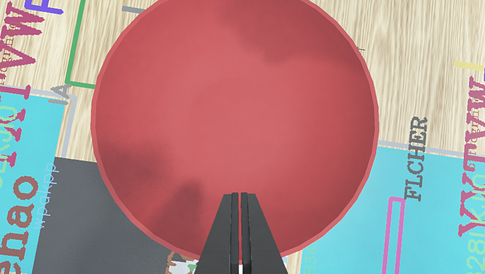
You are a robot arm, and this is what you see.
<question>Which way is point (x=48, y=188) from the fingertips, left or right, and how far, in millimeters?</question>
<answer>143 mm left</answer>
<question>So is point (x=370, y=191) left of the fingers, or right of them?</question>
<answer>right</answer>
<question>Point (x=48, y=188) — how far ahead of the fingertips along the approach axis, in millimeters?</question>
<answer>approx. 94 mm</answer>
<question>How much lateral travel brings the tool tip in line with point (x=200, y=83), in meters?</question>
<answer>0.029 m left</answer>
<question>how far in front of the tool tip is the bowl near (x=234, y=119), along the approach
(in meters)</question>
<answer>approx. 0.119 m</answer>
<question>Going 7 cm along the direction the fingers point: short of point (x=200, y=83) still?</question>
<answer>yes</answer>
